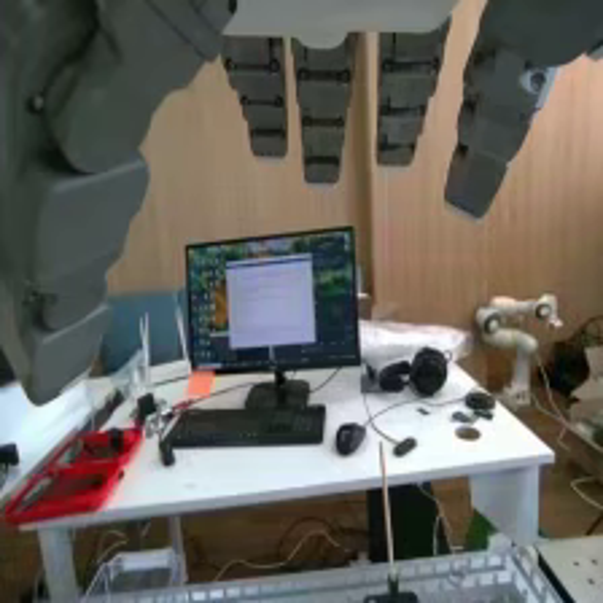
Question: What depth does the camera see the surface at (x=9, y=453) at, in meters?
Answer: The depth is 0.963 m.

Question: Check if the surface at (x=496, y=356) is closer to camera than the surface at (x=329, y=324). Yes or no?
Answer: no

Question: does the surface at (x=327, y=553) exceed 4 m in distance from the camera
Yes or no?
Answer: no

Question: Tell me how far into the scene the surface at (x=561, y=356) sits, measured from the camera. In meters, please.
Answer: Around 2.831 m.

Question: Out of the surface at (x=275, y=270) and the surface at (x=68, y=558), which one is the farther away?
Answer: I'd go with the surface at (x=275, y=270).

